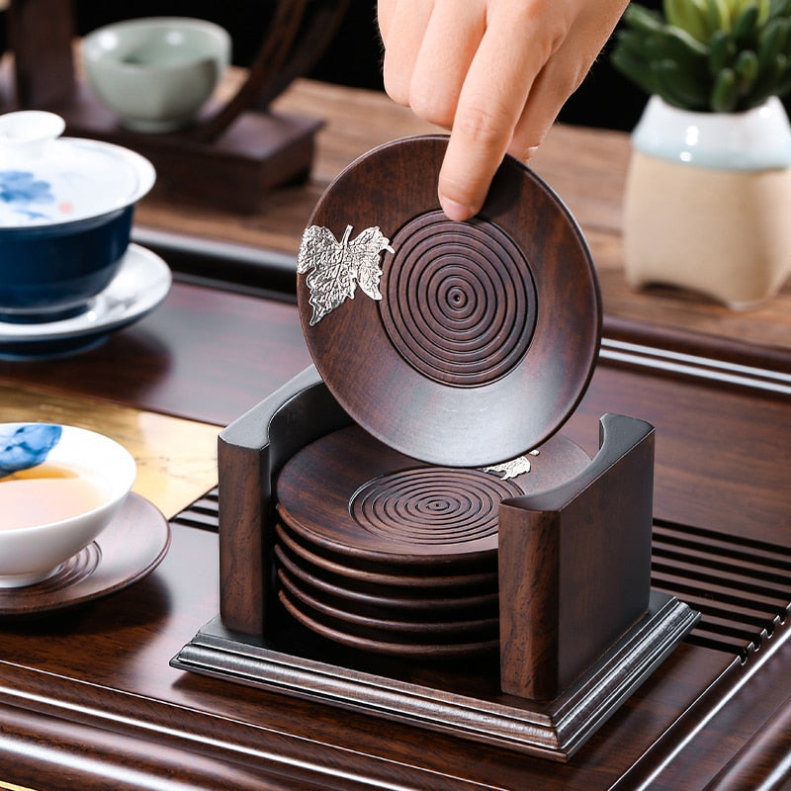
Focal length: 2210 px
From the lens, the wooden coaster holder at [539, 573] is about 593 mm away.
From the lens, the surface at [750, 581] is about 695 mm away.
From the lens, the surface at [494, 187] is about 618 mm away.
From the lens, the surface at [404, 606] is about 614 mm away.
From the lens, the surface at [31, 661] is about 638 mm away.
The distance from the surface at [31, 661] to the wooden coaster holder at [539, 573] is 154 mm.
A string stretched from the surface at [404, 606] to the surface at [494, 187] would measure 120 mm.
